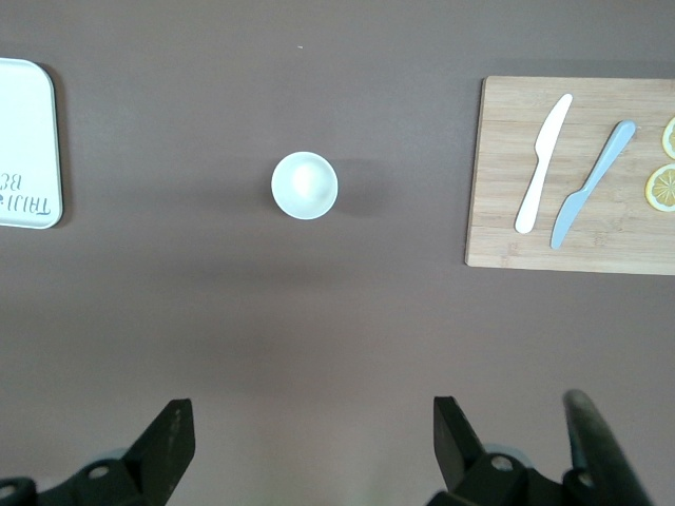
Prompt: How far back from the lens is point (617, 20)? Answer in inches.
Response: about 18.7 in

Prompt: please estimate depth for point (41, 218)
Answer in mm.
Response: about 572 mm

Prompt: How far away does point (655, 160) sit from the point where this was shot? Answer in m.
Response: about 0.498 m

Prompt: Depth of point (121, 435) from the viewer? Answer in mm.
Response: about 652 mm

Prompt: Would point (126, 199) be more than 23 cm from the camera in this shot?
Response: yes

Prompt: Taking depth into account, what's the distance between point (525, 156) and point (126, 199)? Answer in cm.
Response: about 53.1 cm

